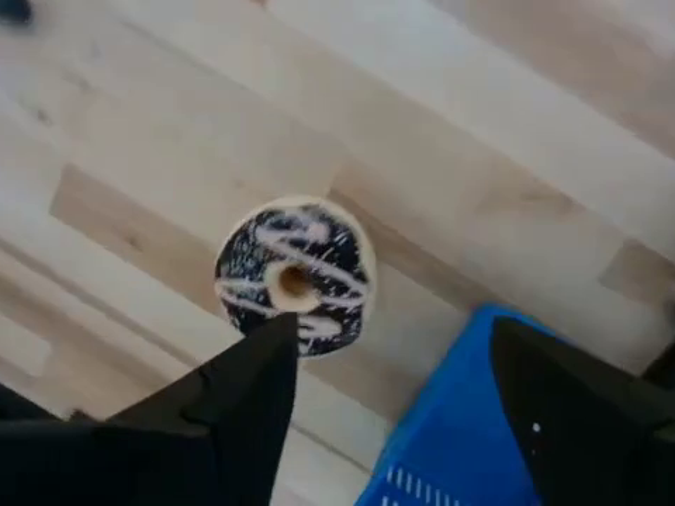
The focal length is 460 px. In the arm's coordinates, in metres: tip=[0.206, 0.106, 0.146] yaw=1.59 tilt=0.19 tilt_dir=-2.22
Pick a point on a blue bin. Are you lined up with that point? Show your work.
Blue bin: at (467, 436)
Spot straight below the gripper: (413, 221)
Gap right in the image ≈ 0.039 m
Gap up in the image ≈ -0.139 m
Image right, in the arm's axes = (cos(yaw), sin(yaw)) = (cos(1.59), sin(1.59)) = (-0.019, 1.000)
Image up, in the arm's axes = (-sin(yaw), cos(yaw)) = (-1.000, -0.019)
Move = gap right × image right + gap up × image up = 0.039 × (-0.019, 1.000) + (-0.139) × (-1.000, -0.019) = (0.138, 0.042) m
New position = tip + move = (0.206, 0.106) + (0.138, 0.042) = (0.344, 0.148) m
Length of the move = √(0.138² + 0.042²) = 0.144 m
Lined up (within 0.02 m)? 0.144 ≥ 0.02, so no
